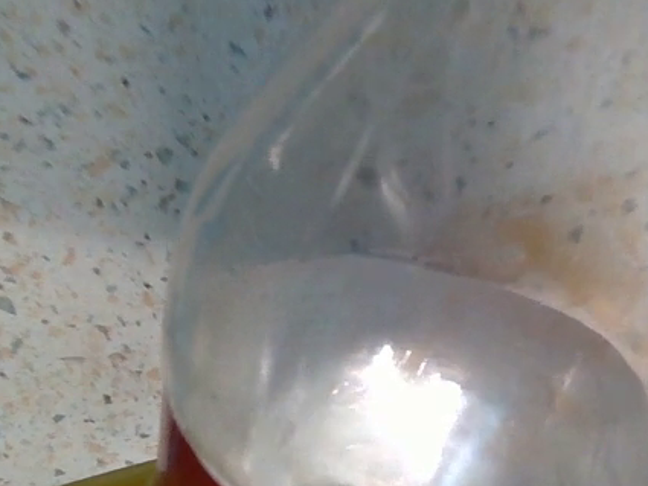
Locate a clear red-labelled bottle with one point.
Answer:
[485,361]

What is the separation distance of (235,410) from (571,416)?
70 mm

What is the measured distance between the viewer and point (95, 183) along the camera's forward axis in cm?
12.9

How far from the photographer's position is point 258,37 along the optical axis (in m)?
0.115

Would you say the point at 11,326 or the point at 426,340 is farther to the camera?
the point at 11,326

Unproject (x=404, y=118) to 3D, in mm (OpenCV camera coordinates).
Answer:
(15, -23, 112)

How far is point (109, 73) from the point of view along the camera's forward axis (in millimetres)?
123

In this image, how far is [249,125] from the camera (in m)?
0.119

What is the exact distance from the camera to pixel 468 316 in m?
0.115

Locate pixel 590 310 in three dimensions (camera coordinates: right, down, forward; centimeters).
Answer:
(5.2, 1.3, 11.1)

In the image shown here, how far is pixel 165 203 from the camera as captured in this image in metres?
0.127

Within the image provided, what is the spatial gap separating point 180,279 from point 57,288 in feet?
0.100

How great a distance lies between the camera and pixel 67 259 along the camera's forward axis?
0.443 feet

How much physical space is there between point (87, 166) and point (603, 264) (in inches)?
4.19

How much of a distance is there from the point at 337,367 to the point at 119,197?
0.058 m

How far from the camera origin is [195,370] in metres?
0.131

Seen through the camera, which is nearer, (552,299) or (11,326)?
(552,299)

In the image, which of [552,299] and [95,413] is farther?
[95,413]
